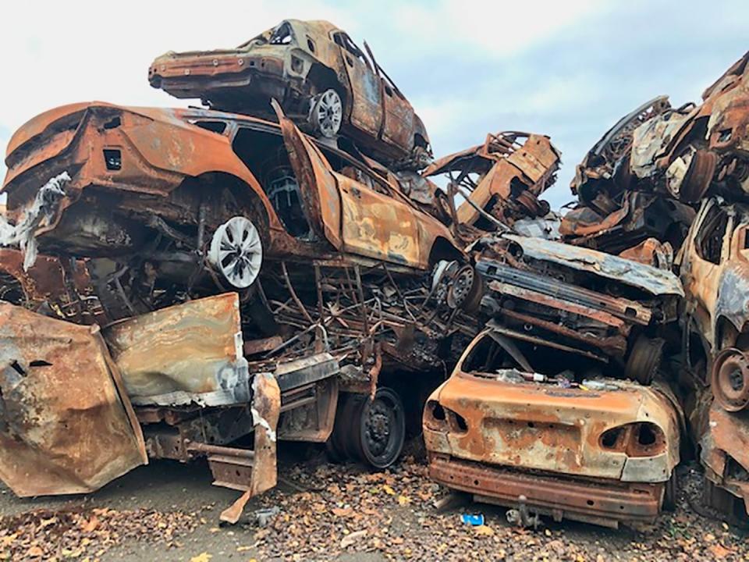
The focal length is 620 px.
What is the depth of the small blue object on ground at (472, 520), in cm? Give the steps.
Edges: (460, 519), (484, 520)
Actual size ≈ 18.4 cm
Apparent size = √((484 − 460)² + (520 − 519)²) = 24 px
Distance from the camera = focal length × actual size ÷ apparent size = 620 × 18.4 ÷ 24 = 475.3 cm
